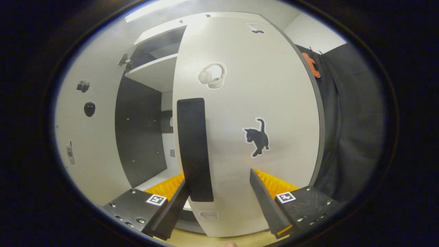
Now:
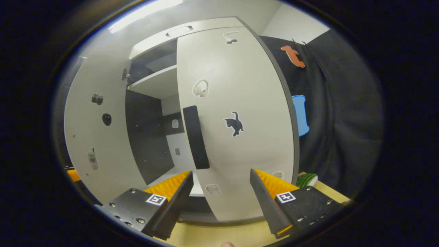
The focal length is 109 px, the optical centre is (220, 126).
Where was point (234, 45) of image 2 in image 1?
[260, 36]
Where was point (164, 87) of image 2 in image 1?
[167, 78]
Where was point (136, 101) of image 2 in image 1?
[132, 90]
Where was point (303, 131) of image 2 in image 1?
hidden
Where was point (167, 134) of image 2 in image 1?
[163, 132]
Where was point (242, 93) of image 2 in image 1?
[268, 91]
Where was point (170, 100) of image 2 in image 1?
[172, 93]
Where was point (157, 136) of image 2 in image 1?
[151, 133]
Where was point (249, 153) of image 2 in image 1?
hidden
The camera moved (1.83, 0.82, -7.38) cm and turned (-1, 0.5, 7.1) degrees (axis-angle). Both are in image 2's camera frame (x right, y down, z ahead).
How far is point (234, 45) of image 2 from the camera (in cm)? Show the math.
In image 1: (260, 36)
Lens distortion: too large to triangulate
Depth ≈ 22.7 cm
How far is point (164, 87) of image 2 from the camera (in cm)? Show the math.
In image 1: (167, 78)
Lens distortion: too large to triangulate
Depth ≈ 40.0 cm
